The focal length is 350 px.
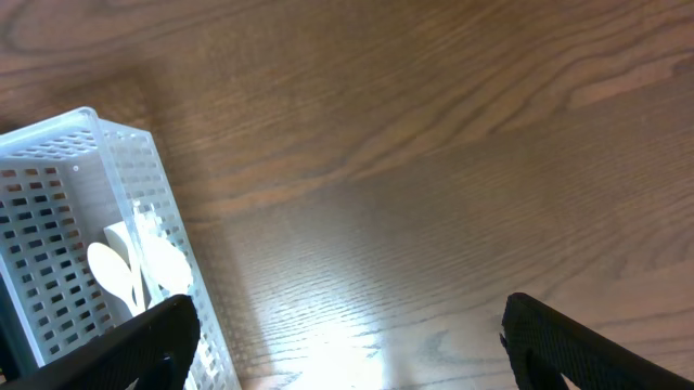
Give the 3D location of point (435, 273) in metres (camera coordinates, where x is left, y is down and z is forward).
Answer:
(-0.094, 0.083, 0.362)

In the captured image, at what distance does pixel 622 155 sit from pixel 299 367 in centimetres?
39.5

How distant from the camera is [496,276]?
35.9cm

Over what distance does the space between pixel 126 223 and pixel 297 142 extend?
0.546 ft

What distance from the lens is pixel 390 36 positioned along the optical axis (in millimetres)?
341

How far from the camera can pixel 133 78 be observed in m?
0.357

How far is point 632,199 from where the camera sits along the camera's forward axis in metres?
0.345

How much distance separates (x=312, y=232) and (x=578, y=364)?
30.8cm

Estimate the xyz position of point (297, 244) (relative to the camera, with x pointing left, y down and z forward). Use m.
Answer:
(0.048, 0.053, 0.366)

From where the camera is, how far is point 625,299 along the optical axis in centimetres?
35.5

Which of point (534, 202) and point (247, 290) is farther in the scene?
point (247, 290)

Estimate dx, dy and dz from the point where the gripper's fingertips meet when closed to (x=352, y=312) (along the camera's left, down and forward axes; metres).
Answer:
(-0.010, 0.091, 0.275)

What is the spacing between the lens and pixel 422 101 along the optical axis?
34.6 centimetres

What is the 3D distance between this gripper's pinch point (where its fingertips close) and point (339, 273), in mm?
276

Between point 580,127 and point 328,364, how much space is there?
0.354 meters

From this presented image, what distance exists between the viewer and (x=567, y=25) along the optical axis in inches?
13.10

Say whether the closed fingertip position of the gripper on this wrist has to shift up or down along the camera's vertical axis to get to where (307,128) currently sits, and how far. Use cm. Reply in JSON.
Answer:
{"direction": "up", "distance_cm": 10.0}

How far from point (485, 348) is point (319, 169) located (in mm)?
255

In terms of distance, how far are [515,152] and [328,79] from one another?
0.652 ft

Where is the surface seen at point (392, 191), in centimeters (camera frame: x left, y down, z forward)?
(-4.9, -0.2, 35.6)

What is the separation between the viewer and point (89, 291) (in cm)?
35.7

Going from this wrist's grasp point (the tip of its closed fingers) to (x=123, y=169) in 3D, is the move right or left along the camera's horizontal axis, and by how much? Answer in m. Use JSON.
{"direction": "left", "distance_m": 0.187}

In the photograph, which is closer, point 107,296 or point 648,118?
point 648,118

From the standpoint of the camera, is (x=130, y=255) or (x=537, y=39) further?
(x=130, y=255)

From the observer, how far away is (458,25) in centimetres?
33.7
